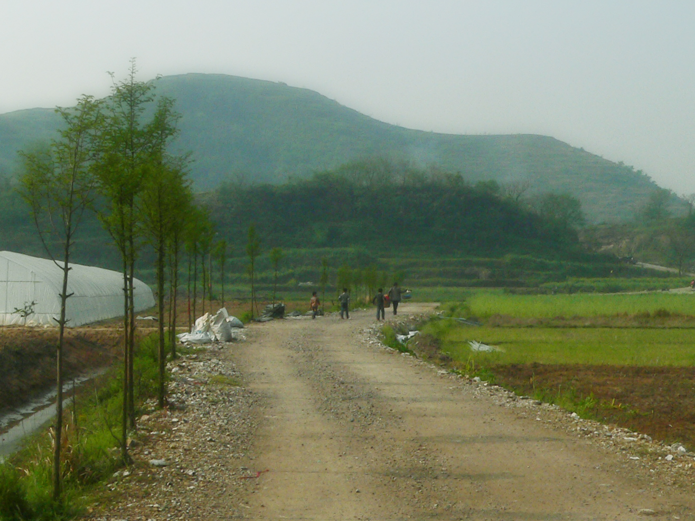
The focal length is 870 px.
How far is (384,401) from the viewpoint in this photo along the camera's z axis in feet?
49.0

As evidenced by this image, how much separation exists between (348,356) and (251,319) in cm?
1749

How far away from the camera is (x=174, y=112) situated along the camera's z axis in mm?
14615

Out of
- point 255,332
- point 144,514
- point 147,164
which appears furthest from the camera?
point 255,332

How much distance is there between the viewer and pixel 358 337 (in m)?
29.8

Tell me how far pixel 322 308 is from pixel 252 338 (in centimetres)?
1882

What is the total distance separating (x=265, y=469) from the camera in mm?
9826

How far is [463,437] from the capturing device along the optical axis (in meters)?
11.6

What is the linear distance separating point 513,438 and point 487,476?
2.23m

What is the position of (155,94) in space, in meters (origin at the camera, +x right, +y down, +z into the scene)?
(-3.02, -2.61, 13.70)

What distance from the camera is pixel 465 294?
76876mm

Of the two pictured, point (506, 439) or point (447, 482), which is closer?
point (447, 482)

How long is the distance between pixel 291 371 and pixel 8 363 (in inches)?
302

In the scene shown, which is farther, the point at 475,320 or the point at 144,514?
the point at 475,320

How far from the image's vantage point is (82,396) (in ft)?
62.2

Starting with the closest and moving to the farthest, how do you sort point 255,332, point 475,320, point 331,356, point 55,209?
point 55,209
point 331,356
point 255,332
point 475,320

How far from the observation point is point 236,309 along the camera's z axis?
4993cm

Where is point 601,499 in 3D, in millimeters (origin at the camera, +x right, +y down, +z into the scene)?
(2478, 2326, 8350)

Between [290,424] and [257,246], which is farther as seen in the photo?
[257,246]

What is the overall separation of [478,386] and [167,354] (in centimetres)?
913

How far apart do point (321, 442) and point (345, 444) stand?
0.36 m

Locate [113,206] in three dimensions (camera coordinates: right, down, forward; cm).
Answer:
(-302, -70, 1130)

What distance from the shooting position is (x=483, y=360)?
23030 millimetres
